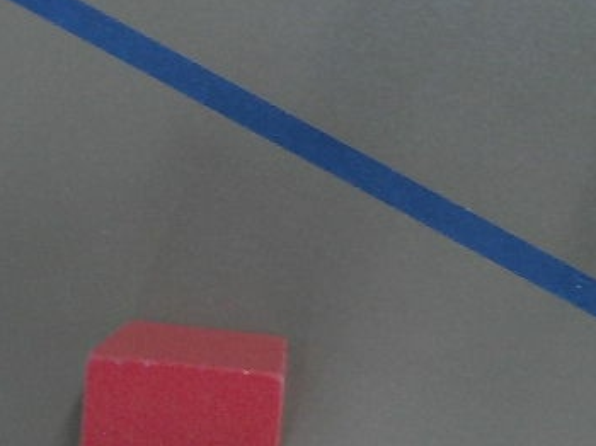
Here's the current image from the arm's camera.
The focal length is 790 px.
Operator: Distance from camera to point (217, 50): does it exceed 15 cm?
Robot: Yep.
Operator: In this photo, does point (264, 315) lie less than 58 cm from the point the shot was taken from?
Robot: Yep.
Operator: Looking at this photo, what's the depth of point (62, 211) in centimetres?
Robot: 23.7 cm.
